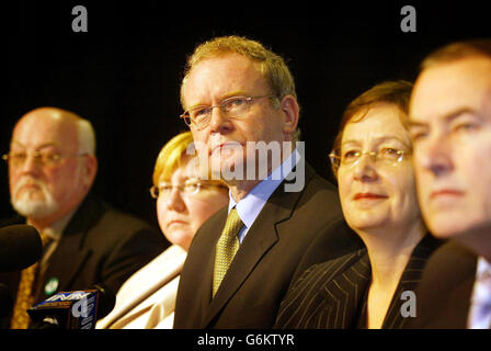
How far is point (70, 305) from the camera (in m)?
2.111
